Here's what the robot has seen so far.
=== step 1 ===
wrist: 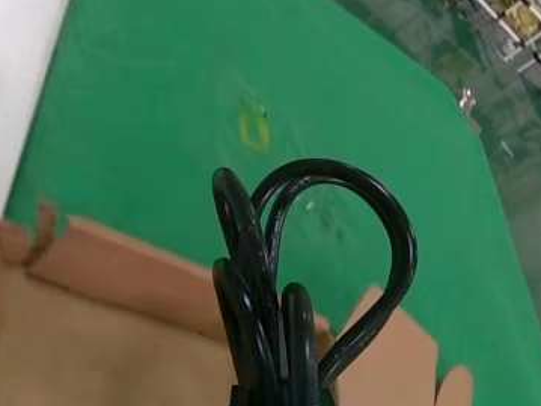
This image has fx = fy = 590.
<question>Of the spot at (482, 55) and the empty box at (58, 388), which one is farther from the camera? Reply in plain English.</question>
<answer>The spot at (482, 55).</answer>
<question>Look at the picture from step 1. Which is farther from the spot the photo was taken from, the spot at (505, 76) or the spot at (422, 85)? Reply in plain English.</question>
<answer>That would be the spot at (505, 76).</answer>
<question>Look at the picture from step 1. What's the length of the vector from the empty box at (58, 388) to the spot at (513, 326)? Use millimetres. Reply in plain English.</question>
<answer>Roughly 513 millimeters in a straight line.</answer>
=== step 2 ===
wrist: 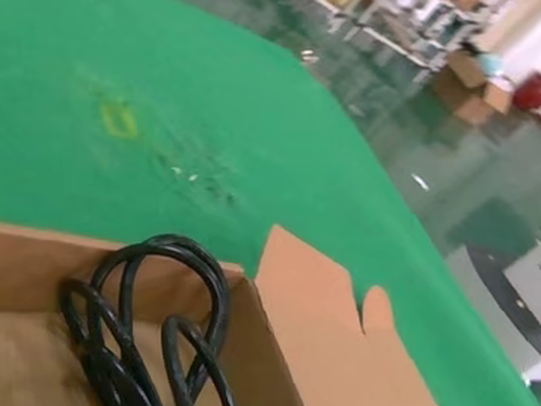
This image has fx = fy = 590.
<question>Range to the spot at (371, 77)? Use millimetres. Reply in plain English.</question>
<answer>Around 4553 millimeters.</answer>
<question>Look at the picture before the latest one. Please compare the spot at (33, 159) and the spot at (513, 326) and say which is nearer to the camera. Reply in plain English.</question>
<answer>Looks like the spot at (33, 159).</answer>
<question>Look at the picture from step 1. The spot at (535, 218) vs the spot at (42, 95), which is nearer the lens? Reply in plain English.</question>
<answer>The spot at (42, 95), I think.</answer>
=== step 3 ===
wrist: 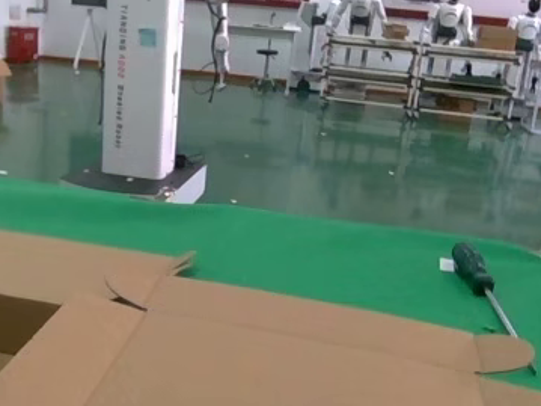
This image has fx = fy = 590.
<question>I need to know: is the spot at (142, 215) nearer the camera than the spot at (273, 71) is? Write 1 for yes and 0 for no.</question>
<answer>1</answer>
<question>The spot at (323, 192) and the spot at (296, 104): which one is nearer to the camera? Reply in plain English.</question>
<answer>The spot at (323, 192) is nearer the lens.</answer>
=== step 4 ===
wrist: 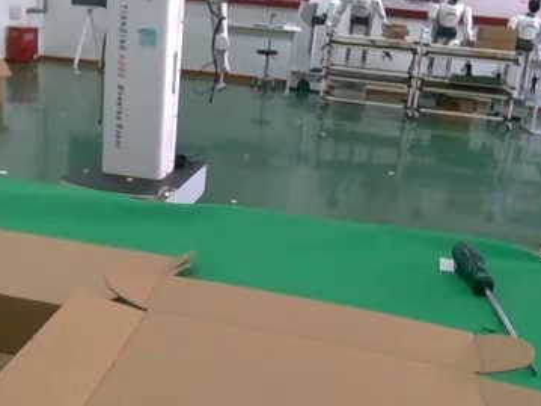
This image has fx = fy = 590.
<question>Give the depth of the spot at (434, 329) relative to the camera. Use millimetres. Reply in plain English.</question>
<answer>Somewhere near 440 millimeters.</answer>
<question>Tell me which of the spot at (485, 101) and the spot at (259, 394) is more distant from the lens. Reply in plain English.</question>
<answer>The farther one is the spot at (485, 101).</answer>
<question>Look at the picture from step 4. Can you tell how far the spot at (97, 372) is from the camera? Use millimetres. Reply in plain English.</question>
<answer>The spot at (97, 372) sits about 353 millimeters away.</answer>
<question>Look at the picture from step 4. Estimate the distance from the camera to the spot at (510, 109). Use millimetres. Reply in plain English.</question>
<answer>I'd say 6036 millimeters.</answer>
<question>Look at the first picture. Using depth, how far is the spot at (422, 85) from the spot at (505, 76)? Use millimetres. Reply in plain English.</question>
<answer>Estimated: 3870 millimeters.</answer>
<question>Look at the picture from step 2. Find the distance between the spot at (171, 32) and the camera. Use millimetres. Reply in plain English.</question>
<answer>It's roughly 674 millimeters from the lens.</answer>
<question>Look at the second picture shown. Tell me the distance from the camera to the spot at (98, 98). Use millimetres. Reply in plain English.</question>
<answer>Roughly 490 millimeters from the viewpoint.</answer>
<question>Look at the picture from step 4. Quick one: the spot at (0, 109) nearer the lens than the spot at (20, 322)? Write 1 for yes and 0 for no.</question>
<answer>0</answer>
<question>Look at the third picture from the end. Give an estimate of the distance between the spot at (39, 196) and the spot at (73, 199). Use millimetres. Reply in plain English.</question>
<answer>Estimated: 24 millimeters.</answer>
